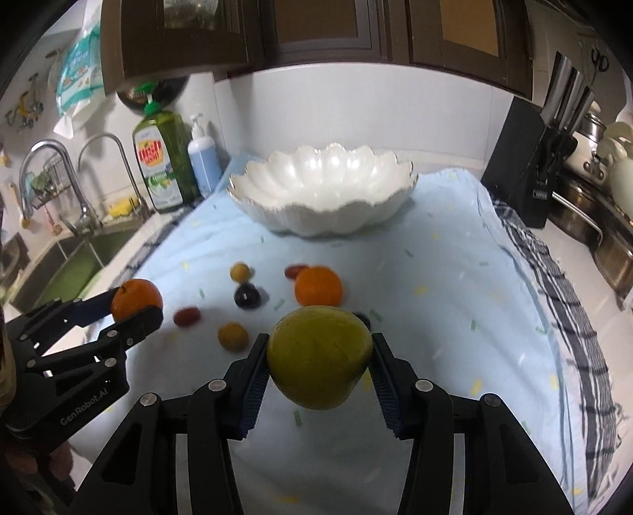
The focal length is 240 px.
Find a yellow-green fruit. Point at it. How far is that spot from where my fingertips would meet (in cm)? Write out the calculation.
Where the fingertips would meet: at (321, 339), depth: about 12.9 cm
Yellow-green fruit: at (319, 358), depth: about 8.8 cm
Ahead = object depth - fingertip depth = 8.8 - 12.9 = -4.1 cm
Right of the fingertips: about -0.1 cm
Down from the fingertips: about -0.4 cm
Distance = sqrt(ahead^2 + right^2 + down^2) = sqrt((-4.1)^2 + (-0.1)^2 + (-0.4)^2) = 4.1 cm
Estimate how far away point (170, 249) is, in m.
0.33
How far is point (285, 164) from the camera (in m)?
0.43
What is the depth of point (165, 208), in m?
0.44
